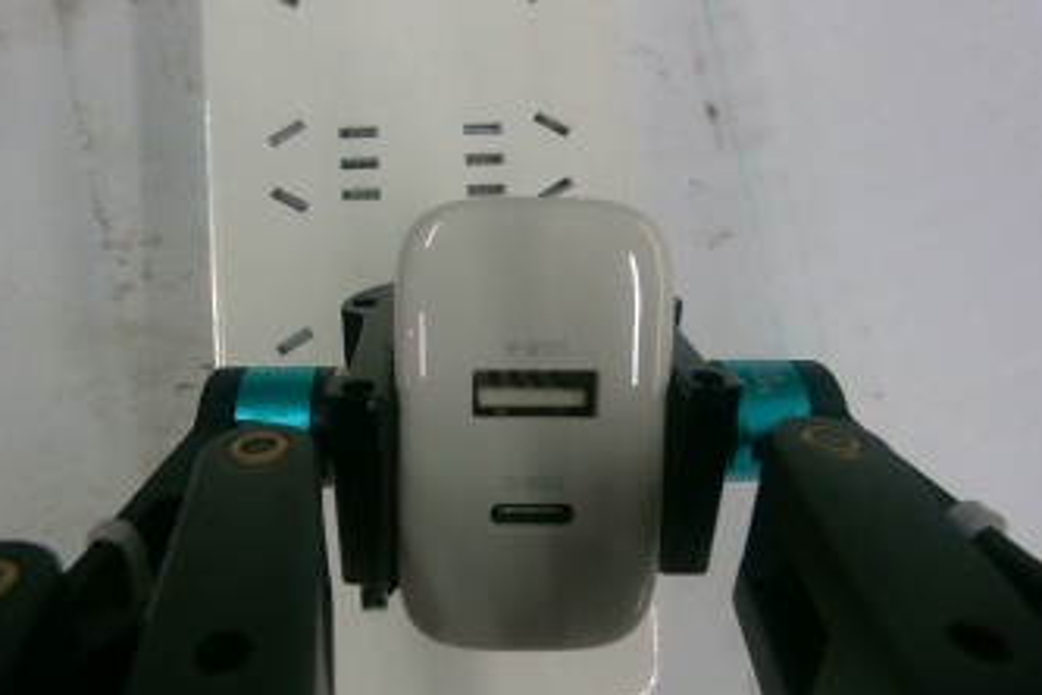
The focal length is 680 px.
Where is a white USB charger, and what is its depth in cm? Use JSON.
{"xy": [527, 424], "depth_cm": 8.5}
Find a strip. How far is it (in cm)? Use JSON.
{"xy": [414, 95], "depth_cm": 13.7}
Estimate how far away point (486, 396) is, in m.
0.08
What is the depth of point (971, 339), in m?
0.17
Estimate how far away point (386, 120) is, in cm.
13.6
